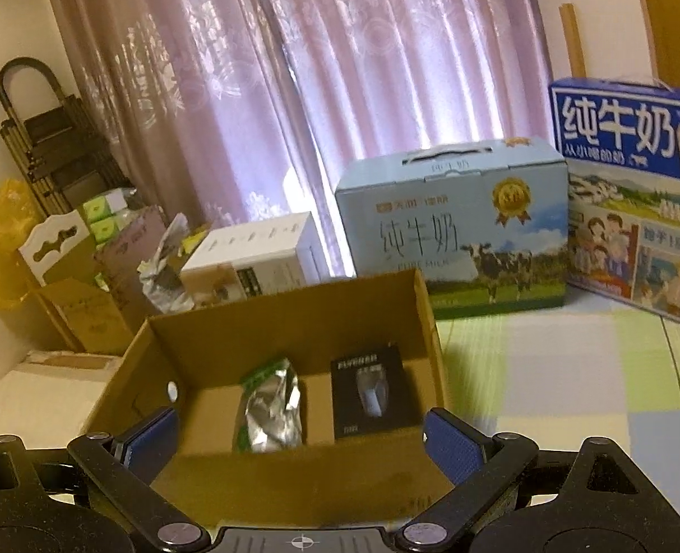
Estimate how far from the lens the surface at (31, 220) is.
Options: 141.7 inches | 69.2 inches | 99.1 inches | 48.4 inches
48.4 inches
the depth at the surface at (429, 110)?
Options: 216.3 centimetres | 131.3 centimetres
131.3 centimetres
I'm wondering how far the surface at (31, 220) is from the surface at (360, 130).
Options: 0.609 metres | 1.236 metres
1.236 metres
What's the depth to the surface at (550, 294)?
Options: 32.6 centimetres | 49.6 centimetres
49.6 centimetres
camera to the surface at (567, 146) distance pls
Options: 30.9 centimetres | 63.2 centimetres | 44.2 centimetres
44.2 centimetres
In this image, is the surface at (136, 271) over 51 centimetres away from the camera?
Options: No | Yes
Yes
